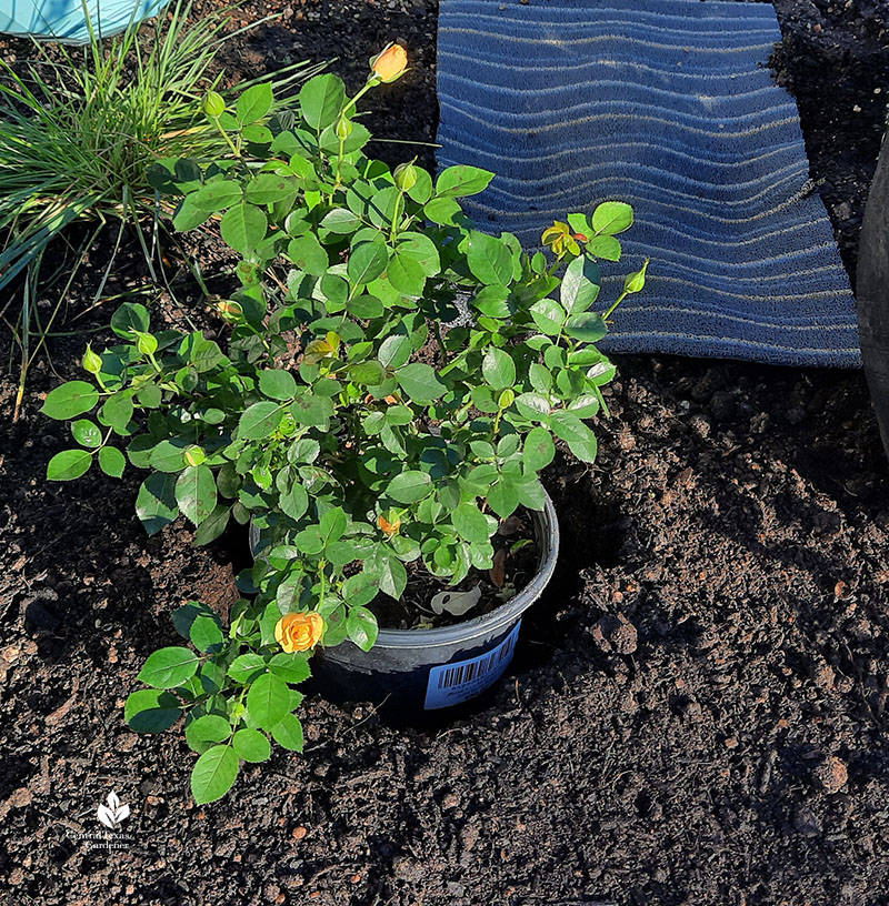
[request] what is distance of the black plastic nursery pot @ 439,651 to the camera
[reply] Close to 106.1cm.
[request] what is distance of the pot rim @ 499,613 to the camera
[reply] Close to 105.2cm.
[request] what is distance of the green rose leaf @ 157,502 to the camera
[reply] Close to 91.9cm.
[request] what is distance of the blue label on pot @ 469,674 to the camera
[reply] Close to 110.4cm.
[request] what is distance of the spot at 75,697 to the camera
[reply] Close to 108.7cm.
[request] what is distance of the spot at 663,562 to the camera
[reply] Close to 120.5cm.
